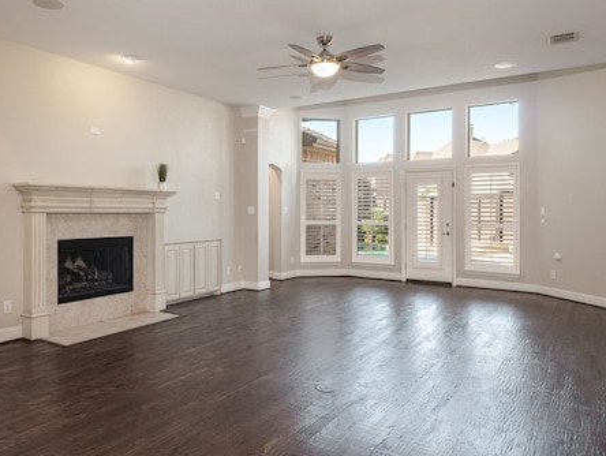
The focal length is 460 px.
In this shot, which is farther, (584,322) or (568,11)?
(584,322)

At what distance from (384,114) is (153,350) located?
6436mm

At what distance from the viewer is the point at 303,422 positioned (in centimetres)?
303

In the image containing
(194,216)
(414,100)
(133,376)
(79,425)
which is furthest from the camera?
(414,100)

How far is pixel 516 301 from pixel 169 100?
19.2 ft

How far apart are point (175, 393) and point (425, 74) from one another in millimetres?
4676

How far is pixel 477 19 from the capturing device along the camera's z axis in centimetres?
423

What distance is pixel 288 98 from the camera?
23.3 feet

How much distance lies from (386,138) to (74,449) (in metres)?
7.76

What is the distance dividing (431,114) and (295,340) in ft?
18.5

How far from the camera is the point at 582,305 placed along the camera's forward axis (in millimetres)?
7035

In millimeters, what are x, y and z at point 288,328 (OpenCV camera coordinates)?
(-180, 1149, 5365)

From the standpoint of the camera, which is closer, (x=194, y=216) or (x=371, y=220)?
(x=194, y=216)

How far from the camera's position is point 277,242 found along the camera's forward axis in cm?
902

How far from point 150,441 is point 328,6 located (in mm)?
3508

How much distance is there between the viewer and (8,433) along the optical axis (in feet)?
8.88

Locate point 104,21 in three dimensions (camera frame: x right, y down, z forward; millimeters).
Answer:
(-1804, -1880, 3996)

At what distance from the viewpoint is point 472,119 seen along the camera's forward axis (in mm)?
8392

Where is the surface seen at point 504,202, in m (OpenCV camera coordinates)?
(3.32, -0.43, 8.10)

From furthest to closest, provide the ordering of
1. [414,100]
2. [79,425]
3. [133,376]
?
[414,100] > [133,376] > [79,425]

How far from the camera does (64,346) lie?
4.44m

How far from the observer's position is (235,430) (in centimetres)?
289

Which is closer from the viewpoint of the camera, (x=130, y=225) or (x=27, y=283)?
(x=27, y=283)
